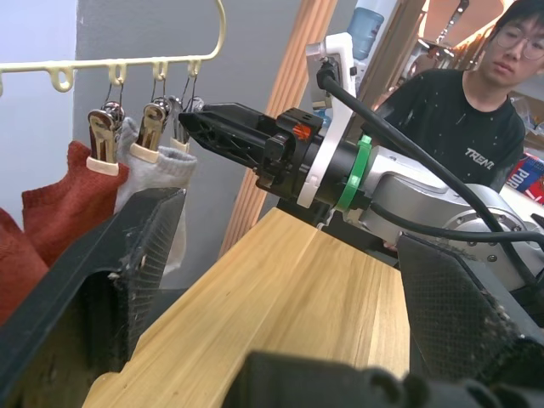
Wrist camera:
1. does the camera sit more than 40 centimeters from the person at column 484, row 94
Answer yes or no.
yes
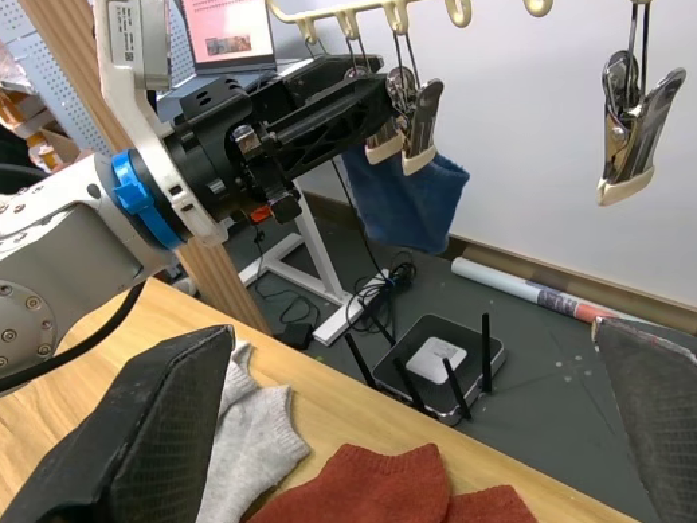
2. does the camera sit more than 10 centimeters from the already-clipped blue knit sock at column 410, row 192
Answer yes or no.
yes
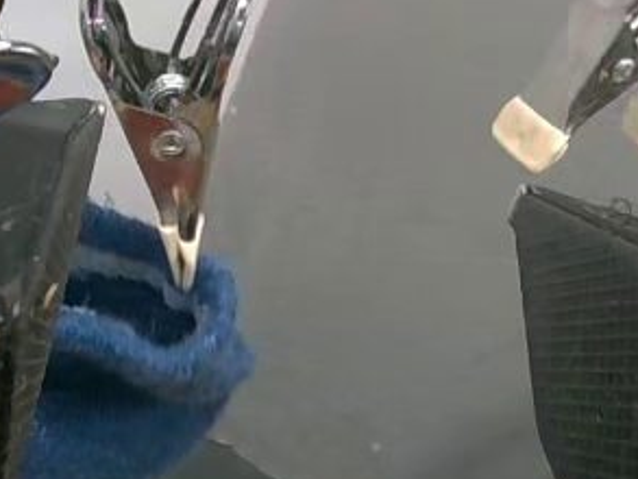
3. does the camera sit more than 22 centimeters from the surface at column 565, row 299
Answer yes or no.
no
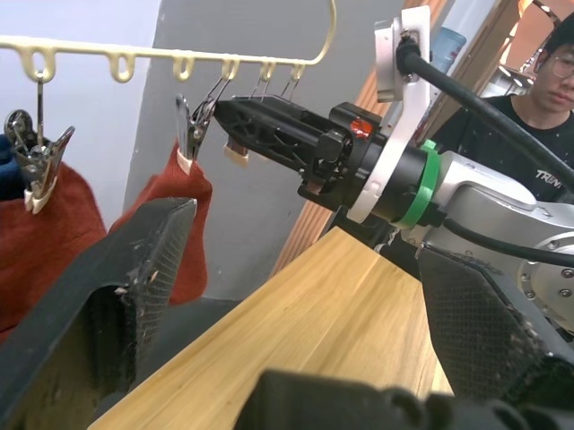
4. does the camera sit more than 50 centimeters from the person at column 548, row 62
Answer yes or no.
yes
